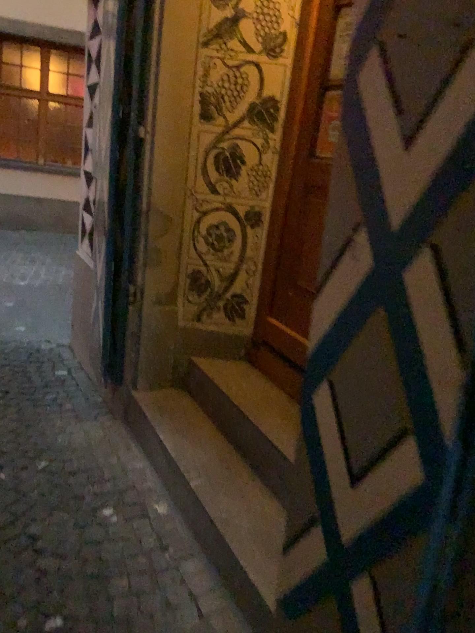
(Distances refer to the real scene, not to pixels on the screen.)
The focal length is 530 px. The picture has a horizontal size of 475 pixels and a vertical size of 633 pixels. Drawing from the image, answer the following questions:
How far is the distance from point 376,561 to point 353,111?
0.79 meters

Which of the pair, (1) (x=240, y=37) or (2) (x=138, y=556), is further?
(1) (x=240, y=37)

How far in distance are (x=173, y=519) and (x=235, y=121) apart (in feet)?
5.70

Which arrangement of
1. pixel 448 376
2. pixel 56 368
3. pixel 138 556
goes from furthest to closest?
pixel 56 368, pixel 138 556, pixel 448 376

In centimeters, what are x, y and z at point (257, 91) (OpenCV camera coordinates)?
(9, -98, 238)

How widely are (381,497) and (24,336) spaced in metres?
3.71

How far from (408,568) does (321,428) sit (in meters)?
0.29

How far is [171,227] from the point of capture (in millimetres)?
2580

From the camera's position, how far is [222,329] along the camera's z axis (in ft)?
8.81

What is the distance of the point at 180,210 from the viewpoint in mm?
2539

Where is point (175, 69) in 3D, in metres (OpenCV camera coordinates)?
(-0.27, -1.08, 2.36)

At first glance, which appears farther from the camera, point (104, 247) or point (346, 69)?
point (104, 247)

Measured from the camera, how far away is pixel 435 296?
809 millimetres

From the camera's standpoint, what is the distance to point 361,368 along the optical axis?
943 millimetres

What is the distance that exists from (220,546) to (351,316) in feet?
3.88

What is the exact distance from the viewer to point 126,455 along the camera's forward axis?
8.02 ft

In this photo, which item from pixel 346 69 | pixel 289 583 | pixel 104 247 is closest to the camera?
pixel 346 69

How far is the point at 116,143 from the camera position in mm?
2557

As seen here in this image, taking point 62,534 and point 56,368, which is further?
point 56,368

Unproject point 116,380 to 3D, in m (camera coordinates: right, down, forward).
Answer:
(-0.61, 0.36, 2.68)

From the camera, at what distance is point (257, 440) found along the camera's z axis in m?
2.11

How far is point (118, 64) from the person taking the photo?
2457 mm

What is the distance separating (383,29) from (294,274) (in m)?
1.56
